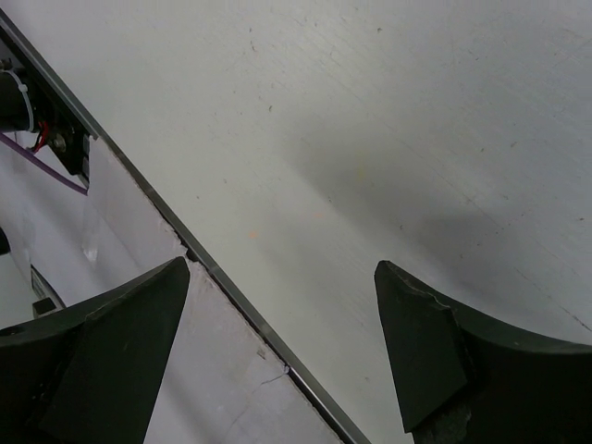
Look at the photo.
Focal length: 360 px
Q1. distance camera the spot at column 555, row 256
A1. Roughly 13.4 centimetres.

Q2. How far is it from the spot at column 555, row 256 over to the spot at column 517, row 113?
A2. Roughly 5.5 centimetres.

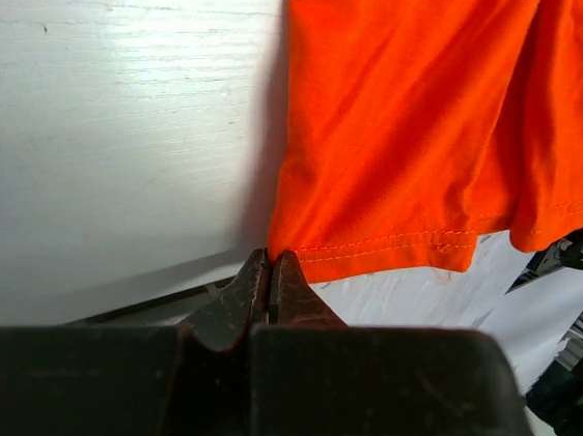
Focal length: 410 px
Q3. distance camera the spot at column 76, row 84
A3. Roughly 9.4 centimetres.

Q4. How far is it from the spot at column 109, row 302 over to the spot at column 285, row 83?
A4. Roughly 9.1 centimetres.

